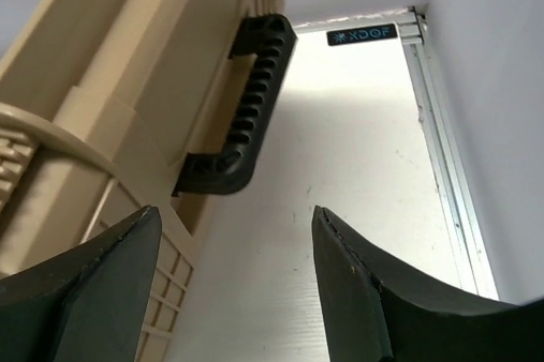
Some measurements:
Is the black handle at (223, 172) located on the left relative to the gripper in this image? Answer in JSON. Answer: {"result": true}
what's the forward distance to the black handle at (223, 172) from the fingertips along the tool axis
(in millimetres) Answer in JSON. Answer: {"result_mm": 61}
